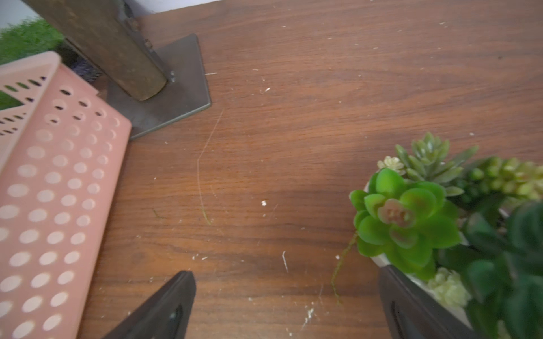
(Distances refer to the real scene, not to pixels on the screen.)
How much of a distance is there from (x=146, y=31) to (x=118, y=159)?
0.255m

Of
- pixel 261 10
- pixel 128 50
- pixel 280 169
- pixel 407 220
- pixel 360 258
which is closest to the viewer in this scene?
pixel 407 220

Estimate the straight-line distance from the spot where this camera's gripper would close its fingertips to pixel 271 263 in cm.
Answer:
7.4

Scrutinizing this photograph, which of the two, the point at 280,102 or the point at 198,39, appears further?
the point at 198,39

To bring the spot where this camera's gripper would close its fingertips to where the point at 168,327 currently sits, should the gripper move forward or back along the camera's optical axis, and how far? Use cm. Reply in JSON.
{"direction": "back", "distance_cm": 1.8}

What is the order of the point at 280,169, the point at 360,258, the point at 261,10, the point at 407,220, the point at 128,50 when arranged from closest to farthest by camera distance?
the point at 407,220 → the point at 360,258 → the point at 280,169 → the point at 128,50 → the point at 261,10

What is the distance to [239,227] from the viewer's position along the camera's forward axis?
0.181 metres

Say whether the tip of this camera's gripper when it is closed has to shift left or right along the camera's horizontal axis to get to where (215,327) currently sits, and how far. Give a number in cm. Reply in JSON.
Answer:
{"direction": "left", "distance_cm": 5.1}

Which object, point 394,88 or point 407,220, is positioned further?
point 394,88

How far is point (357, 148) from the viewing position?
188mm

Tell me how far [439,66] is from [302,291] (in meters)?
0.256

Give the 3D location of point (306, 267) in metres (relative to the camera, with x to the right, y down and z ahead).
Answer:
(0.024, 0.076, 0.159)

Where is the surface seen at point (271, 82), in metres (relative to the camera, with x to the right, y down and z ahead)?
(-0.007, -0.104, 0.241)

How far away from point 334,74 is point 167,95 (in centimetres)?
22.2

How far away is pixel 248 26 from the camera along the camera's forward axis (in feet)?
0.959

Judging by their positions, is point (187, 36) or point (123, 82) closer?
point (123, 82)

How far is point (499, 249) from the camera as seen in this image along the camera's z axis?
0.088m

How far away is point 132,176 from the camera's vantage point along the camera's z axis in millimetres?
227

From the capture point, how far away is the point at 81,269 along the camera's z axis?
0.177 m

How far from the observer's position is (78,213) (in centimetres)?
18.0

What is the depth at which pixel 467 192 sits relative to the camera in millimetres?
107

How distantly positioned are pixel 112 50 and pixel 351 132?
0.269m

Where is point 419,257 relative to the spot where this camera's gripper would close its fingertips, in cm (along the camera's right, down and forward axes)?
(7.1, -1.0, 0.0)

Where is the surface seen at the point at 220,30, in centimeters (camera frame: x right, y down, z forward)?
(-9.0, -20.7, 30.1)

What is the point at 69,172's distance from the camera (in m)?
0.178

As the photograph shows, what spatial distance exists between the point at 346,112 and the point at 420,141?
3.68 inches

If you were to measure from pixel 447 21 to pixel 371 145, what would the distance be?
186 mm
